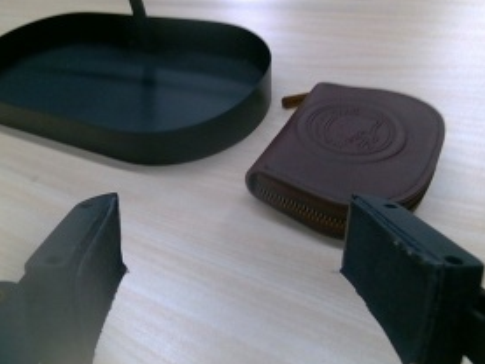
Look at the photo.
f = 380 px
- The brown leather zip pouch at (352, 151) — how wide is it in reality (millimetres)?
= 85
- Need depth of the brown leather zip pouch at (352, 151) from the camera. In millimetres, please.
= 205
